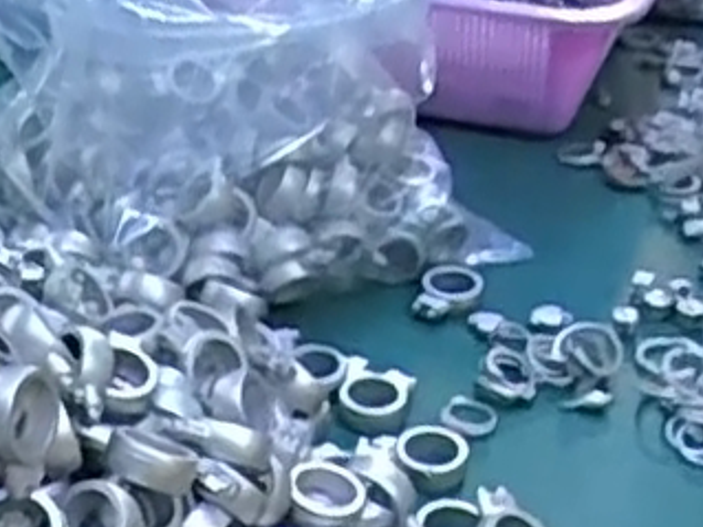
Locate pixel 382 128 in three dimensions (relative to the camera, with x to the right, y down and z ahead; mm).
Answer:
(13, -58, 579)

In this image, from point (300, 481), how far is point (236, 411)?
32 millimetres

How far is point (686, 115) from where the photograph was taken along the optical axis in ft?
2.268

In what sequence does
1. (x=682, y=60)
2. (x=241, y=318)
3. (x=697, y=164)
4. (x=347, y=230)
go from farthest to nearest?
(x=682, y=60) > (x=697, y=164) > (x=347, y=230) > (x=241, y=318)

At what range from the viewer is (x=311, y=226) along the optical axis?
0.566 metres

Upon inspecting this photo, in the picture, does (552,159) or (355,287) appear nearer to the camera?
(355,287)

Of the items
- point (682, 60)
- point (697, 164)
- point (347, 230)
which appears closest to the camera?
point (347, 230)

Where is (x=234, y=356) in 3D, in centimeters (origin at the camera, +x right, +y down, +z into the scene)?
(-3.9, 3.1, 44.2)

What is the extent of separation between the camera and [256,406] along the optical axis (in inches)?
16.56

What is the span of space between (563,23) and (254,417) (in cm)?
28.9

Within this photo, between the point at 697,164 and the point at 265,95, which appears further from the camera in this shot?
the point at 697,164

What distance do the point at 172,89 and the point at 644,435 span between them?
24.0 cm

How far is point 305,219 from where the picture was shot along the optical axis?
56.6cm

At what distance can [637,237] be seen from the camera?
0.614 metres

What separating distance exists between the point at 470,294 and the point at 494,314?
0.017m

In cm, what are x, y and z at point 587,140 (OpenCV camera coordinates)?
(11.7, -6.2, 68.0)

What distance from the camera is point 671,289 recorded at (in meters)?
0.562

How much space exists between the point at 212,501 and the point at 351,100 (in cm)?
24.6

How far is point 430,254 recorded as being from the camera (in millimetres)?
586

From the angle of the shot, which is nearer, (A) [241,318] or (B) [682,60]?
(A) [241,318]

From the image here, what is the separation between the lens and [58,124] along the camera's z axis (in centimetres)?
54.8

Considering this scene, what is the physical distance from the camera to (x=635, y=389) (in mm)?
516

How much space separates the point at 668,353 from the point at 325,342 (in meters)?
0.134
